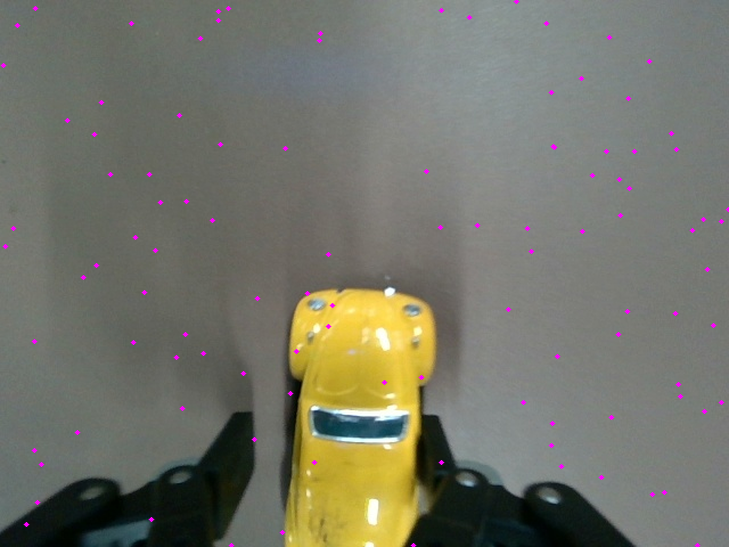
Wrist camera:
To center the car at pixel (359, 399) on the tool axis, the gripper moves 0.8 centimeters to the right and 2.9 centimeters up.
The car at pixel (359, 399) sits 12.5 centimeters from the camera.
